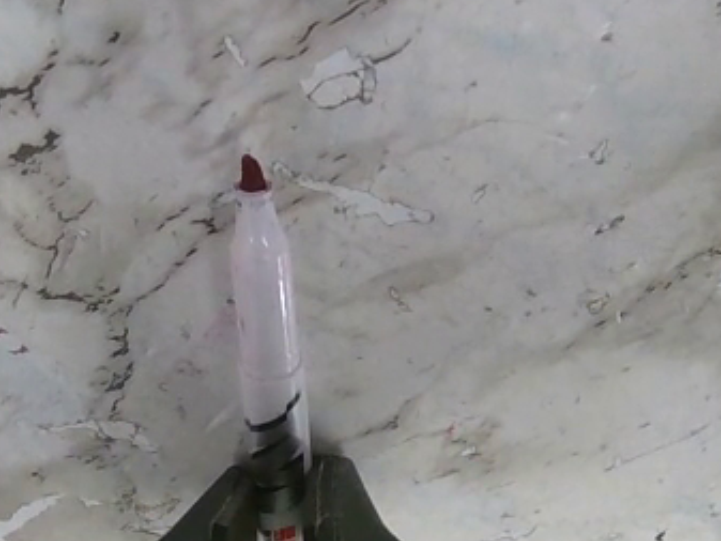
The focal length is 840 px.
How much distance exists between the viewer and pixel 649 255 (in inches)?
5.08

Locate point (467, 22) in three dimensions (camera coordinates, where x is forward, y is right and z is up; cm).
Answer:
(10.4, 1.3, 2.9)

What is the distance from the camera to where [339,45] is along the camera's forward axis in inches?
4.06

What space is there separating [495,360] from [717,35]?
0.056 meters

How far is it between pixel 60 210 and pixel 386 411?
2.44 inches

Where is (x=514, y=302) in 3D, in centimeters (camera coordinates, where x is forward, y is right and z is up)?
(13.0, 2.4, -0.5)

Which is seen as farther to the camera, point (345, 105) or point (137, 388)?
point (137, 388)

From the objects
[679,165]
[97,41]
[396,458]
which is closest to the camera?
[97,41]

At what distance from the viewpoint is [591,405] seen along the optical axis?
0.482 feet

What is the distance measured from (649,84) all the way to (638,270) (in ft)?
0.099

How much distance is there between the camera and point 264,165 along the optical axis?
111 mm

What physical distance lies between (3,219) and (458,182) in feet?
0.199

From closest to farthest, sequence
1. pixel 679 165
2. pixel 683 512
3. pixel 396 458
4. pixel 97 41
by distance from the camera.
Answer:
pixel 97 41 < pixel 679 165 < pixel 396 458 < pixel 683 512

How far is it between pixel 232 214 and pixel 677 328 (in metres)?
0.075

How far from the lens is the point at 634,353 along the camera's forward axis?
0.141 metres

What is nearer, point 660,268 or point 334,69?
point 334,69

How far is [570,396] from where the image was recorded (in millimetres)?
145

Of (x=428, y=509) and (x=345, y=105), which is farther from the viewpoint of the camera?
(x=428, y=509)

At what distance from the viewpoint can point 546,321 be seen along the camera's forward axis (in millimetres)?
134

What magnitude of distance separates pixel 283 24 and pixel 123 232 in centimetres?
3.5

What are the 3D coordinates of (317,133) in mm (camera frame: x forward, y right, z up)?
(109, -6, 17)

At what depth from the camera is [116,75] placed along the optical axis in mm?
101

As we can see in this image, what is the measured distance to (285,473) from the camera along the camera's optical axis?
0.461 ft
